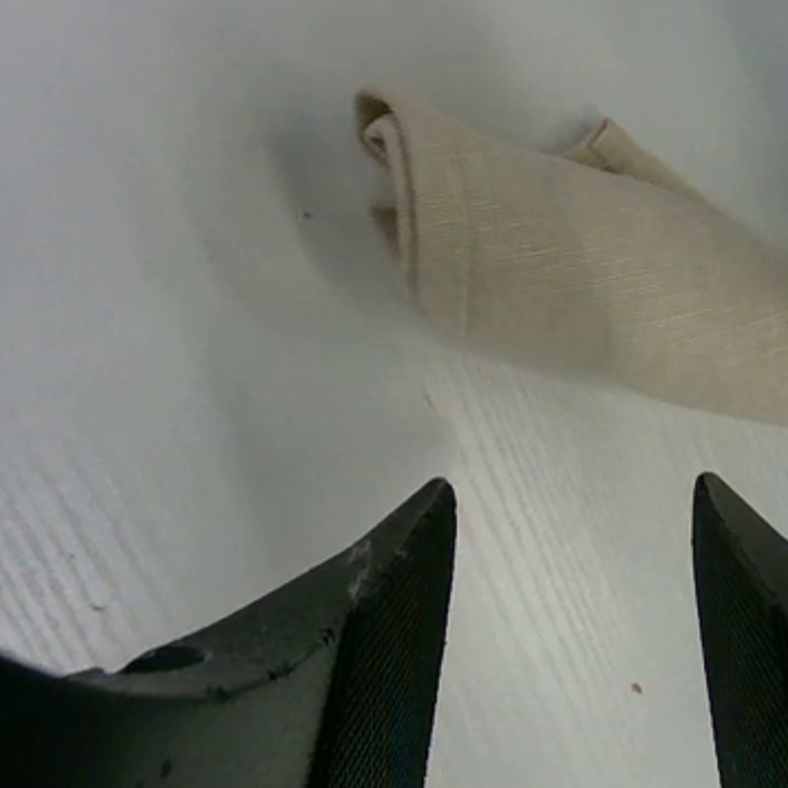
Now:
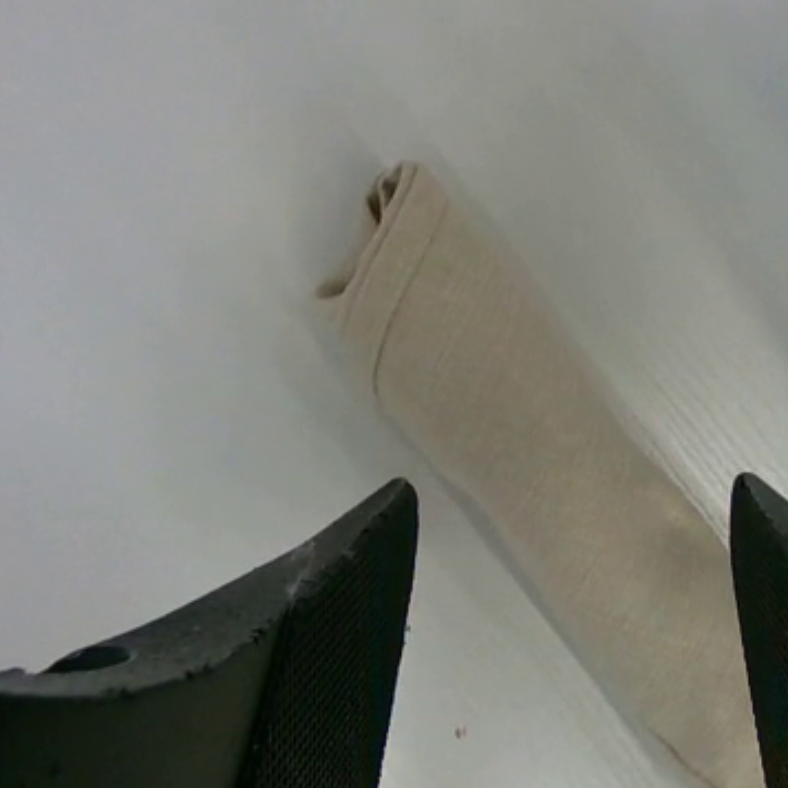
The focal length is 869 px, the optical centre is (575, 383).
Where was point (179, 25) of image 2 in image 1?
out of view
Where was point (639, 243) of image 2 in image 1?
out of view
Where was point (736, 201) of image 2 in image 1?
out of view
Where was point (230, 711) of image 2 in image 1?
on the gripper
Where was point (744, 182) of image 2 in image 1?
out of view
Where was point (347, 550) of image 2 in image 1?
on the gripper
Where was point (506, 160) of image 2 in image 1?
out of view
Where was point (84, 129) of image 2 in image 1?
out of view
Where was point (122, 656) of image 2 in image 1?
on the gripper
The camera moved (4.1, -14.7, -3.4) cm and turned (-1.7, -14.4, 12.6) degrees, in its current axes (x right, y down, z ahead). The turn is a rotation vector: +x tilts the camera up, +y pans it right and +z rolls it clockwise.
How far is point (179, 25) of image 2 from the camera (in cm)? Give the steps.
Match in image 1: out of view, so can't triangulate
Depth by eye ≈ 24.4 cm
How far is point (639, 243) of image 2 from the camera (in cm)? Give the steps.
Match in image 1: out of view, so can't triangulate
Depth by eye ≈ 26.2 cm
